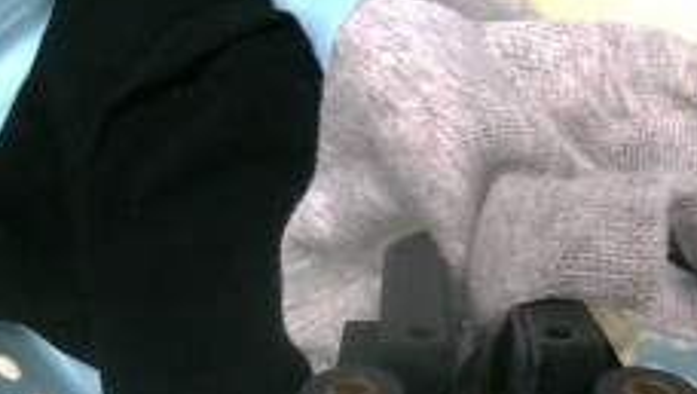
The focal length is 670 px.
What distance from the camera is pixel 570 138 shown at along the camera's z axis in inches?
4.33

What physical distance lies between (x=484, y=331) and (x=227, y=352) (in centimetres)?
12.3

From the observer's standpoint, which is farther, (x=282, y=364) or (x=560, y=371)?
(x=282, y=364)

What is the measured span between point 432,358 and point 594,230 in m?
0.03

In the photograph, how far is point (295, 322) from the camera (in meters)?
0.14

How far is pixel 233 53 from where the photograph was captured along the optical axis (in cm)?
19.5

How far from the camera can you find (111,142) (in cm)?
20.0

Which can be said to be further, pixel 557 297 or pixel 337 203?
pixel 337 203

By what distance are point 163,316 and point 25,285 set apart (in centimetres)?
3.8

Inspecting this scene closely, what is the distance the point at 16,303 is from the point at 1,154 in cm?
4.2

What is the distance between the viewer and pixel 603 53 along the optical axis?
4.35 inches

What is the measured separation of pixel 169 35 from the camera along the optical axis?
199 mm

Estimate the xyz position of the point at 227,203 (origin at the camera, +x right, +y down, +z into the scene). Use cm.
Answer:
(-3.5, 0.2, 20.1)

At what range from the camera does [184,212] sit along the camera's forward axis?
200 millimetres

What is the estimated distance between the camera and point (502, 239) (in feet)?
0.32

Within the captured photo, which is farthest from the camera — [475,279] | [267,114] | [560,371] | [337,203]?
[267,114]

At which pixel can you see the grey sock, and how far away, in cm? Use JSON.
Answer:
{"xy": [548, 184], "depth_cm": 10.1}

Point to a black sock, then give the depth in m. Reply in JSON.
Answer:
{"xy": [151, 184], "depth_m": 0.201}

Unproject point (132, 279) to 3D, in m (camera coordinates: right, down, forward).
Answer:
(-0.063, 0.024, 0.198)
